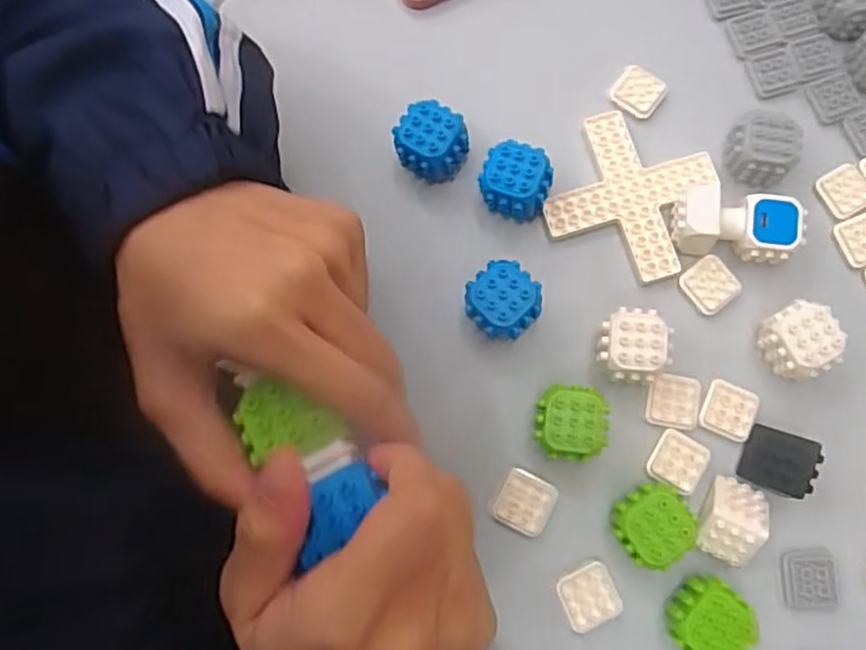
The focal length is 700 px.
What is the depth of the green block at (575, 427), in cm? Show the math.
Endpoints: (571, 384), (571, 461)
Physical span ≈ 4.0 cm
Span in pixels = 461 - 384 = 77 px
Distance = focal length * physical span / span in pixels = 700 * 4.0 / 77 = 36.4 cm
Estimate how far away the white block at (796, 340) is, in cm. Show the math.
Endpoints: (756, 339), (846, 339)
Physical span ≈ 4.8 cm
Span in pixels = 846 - 756 = 90 px
Distance = focal length * physical span / span in pixels = 700 * 4.8 / 90 = 37.3 cm
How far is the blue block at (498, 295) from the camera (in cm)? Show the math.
Endpoints: (503, 259), (503, 341)
Physical span ≈ 4.4 cm
Span in pixels = 341 - 259 = 82 px
Distance = focal length * physical span / span in pixels = 700 * 4.4 / 82 = 37.6 cm
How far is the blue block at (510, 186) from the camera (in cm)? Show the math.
Endpoints: (515, 140), (515, 222)
Physical span ≈ 4.6 cm
Span in pixels = 222 - 140 = 82 px
Distance = focal length * physical span / span in pixels = 700 * 4.6 / 82 = 39.3 cm
